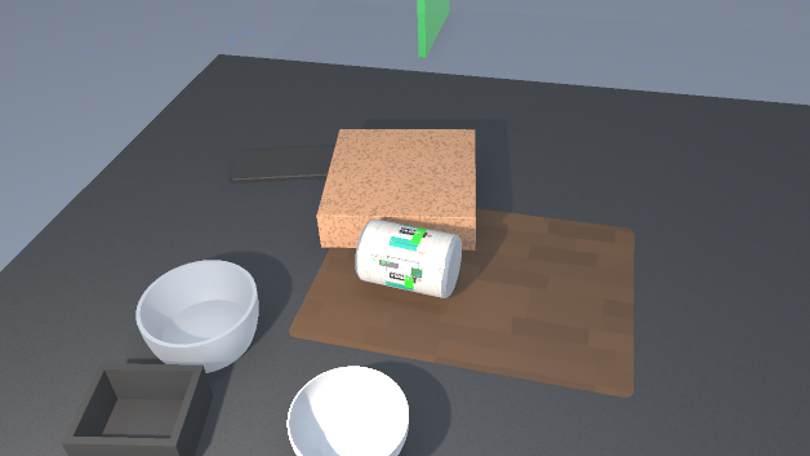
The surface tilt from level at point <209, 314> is 0°.
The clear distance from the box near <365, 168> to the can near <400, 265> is 0.7 cm.
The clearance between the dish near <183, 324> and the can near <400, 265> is 11.5 cm.
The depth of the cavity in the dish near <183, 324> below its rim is 5.1 cm.
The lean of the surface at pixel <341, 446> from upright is 90°.
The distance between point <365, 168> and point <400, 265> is 19.6 cm.
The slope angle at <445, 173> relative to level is 0°.
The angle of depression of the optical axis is 41°.
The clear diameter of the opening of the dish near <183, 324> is 11.9 cm.
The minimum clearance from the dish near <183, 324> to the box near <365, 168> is 11.9 cm.
